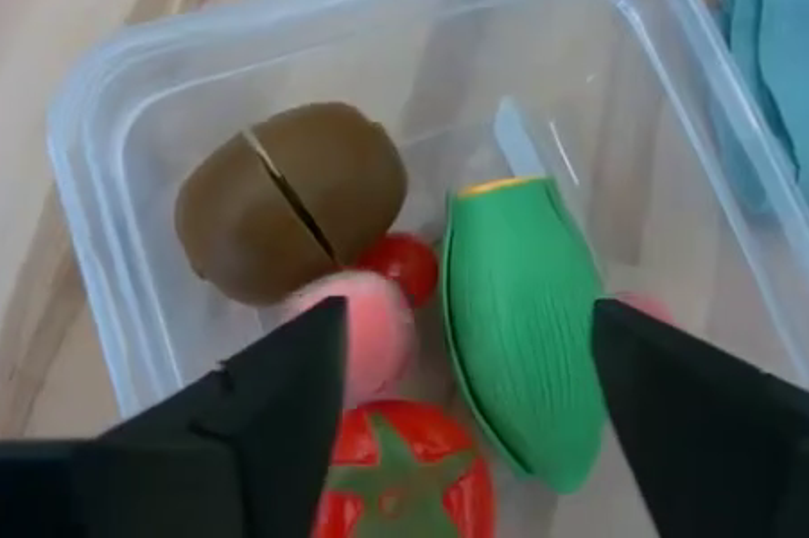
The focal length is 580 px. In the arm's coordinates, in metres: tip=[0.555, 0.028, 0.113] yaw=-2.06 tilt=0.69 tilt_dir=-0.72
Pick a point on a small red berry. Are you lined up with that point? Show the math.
Small red berry: at (406, 266)
Going straight down, the gripper lands at: (406, 362)
Offset right in the image ≈ -0.004 m
Offset up in the image ≈ 0.025 m
Image right, in the arm's axes = (cos(yaw), sin(yaw)) = (cos(-2.06), sin(-2.06)) = (-0.470, -0.883)
Image up, in the arm's axes = (-sin(yaw), cos(yaw)) = (0.883, -0.470)
Move = offset right · image right + offset up · image up = -0.004 · (-0.470, -0.883) + 0.025 · (0.883, -0.470) = (0.024, -0.008) m
Goal = tip + move = (0.555, 0.028) + (0.024, -0.008) = (0.579, 0.020) m
Distance to move = √(0.024² + (-0.008)²) = 0.025 m
Lined up (within 0.02 m)? 0.025 ≥ 0.02, so no
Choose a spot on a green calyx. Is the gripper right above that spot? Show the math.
Green calyx: at (399, 467)
Going straight down, the gripper lands at: (406, 362)
Offset right in the image ≈ -0.008 m
Offset up in the image ≈ -0.028 m
Image right, in the arm's axes = (cos(yaw), sin(yaw)) = (cos(-2.06), sin(-2.06)) = (-0.470, -0.883)
Image up, in the arm's axes = (-sin(yaw), cos(yaw)) = (0.883, -0.470)
Move = offset right · image right + offset up · image up = -0.008 · (-0.470, -0.883) + (-0.028) · (0.883, -0.470) = (-0.021, 0.020) m
Goal = tip + move = (0.555, 0.028) + (-0.021, 0.020) = (0.534, 0.048) m
Distance to move = √((-0.021)² + 0.020²) = 0.029 m
Lined up (within 0.02 m)? 0.029 ≥ 0.02, so no
